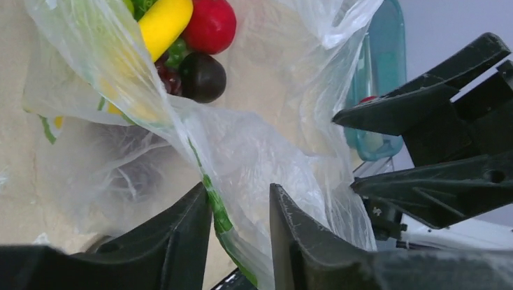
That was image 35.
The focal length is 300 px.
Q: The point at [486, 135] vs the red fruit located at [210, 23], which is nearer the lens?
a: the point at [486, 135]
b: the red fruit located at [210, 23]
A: a: the point at [486, 135]
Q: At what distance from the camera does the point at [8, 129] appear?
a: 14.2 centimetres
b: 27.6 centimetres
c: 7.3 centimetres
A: b: 27.6 centimetres
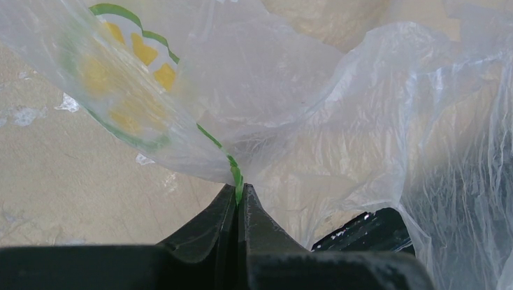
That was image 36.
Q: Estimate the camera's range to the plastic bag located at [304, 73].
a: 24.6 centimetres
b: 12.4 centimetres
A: a: 24.6 centimetres
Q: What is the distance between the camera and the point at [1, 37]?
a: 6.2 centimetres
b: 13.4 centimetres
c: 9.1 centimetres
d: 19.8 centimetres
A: d: 19.8 centimetres
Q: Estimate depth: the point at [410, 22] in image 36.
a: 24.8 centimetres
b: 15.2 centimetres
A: a: 24.8 centimetres
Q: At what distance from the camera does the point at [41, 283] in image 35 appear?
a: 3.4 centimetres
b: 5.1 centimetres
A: a: 3.4 centimetres
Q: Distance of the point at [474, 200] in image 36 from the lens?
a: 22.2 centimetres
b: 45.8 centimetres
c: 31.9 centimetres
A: c: 31.9 centimetres
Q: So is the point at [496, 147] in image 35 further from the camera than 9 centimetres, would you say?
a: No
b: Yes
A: b: Yes
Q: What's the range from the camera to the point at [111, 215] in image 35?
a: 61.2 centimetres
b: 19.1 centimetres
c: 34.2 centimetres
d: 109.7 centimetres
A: c: 34.2 centimetres
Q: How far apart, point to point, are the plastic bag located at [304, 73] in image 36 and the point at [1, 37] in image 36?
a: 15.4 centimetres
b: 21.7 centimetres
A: b: 21.7 centimetres
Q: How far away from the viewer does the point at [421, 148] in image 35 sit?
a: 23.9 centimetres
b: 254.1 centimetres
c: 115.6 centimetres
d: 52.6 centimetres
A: a: 23.9 centimetres
